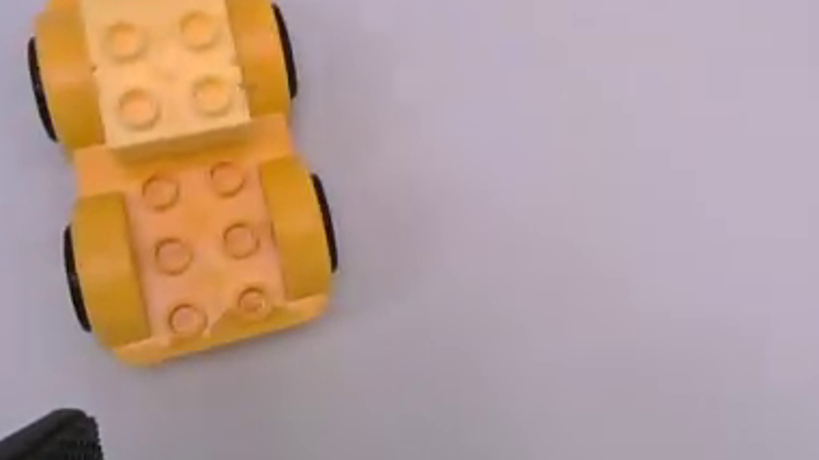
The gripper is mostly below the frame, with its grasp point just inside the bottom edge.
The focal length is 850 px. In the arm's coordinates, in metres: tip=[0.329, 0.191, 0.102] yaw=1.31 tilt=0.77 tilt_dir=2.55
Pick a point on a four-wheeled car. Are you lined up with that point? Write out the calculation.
Four-wheeled car: pixel (177, 241)
Going straight down, the gripper lands at: (352, 407)
Gap right in the image ≈ -0.046 m
Gap up in the image ≈ 0.040 m
Image right, in the arm's axes = (cos(yaw), sin(yaw)) = (cos(1.31), sin(1.31)) = (0.258, 0.966)
Image up, in the arm's axes = (-sin(yaw), cos(yaw)) = (-0.966, 0.258)
Move = gap right * image right + gap up * image up = -0.046 * (0.258, 0.966) + 0.040 * (-0.966, 0.258) = (-0.051, -0.034) m
New position = tip + move = (0.329, 0.191) + (-0.051, -0.034) = (0.278, 0.157) m
Distance to move = sqrt((-0.051)^2 + (-0.034)^2) = 0.061 m
Lined up (within 0.02 m)? 0.061 >= 0.02, so no
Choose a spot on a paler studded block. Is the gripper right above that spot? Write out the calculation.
Paler studded block: pixel (168, 59)
Going straight down, the gripper lands at: (352, 407)
Gap right in the image ≈ -0.050 m
Gap up in the image ≈ 0.079 m
Image right, in the arm's axes = (cos(yaw), sin(yaw)) = (cos(1.31), sin(1.31)) = (0.258, 0.966)
Image up, in the arm's axes = (-sin(yaw), cos(yaw)) = (-0.966, 0.258)
Move = gap right * image right + gap up * image up = -0.050 * (0.258, 0.966) + 0.079 * (-0.966, 0.258) = (-0.089, -0.028) m
New position = tip + move = (0.329, 0.191) + (-0.089, -0.028) = (0.240, 0.163) m
Distance to move = sqrt((-0.089)^2 + (-0.028)^2) = 0.093 m
Lined up (within 0.02 m)? 0.093 >= 0.02, so no
